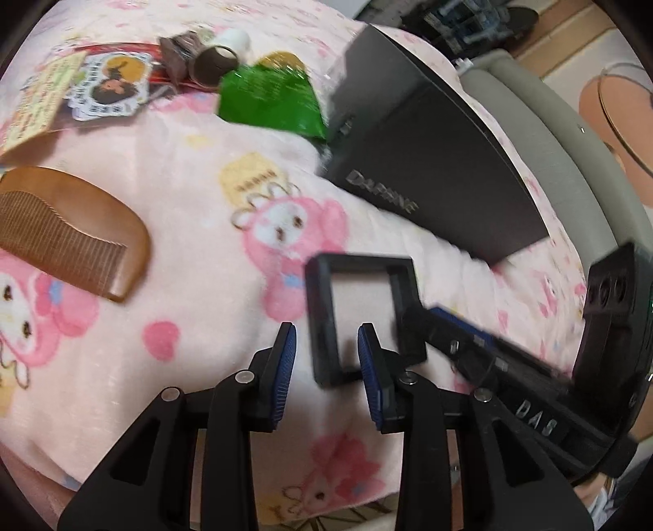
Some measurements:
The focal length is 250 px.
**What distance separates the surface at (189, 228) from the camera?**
0.108 metres

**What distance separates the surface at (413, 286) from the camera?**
0.159 metres

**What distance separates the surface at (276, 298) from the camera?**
0.121 metres

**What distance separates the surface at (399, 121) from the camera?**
0.133 metres

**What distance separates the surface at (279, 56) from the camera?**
0.161 metres

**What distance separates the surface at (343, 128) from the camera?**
0.177 metres

